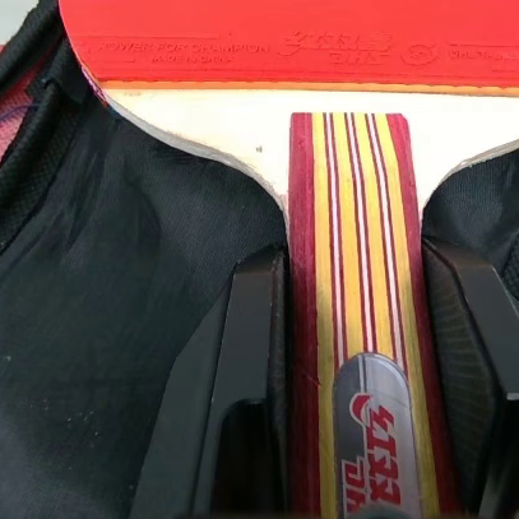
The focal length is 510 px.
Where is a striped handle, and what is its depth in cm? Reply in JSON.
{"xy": [369, 438], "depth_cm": 7.3}
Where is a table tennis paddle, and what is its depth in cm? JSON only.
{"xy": [350, 55], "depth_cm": 11.7}
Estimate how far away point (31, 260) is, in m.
0.11
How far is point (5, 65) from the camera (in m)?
0.13
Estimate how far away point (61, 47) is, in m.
0.14
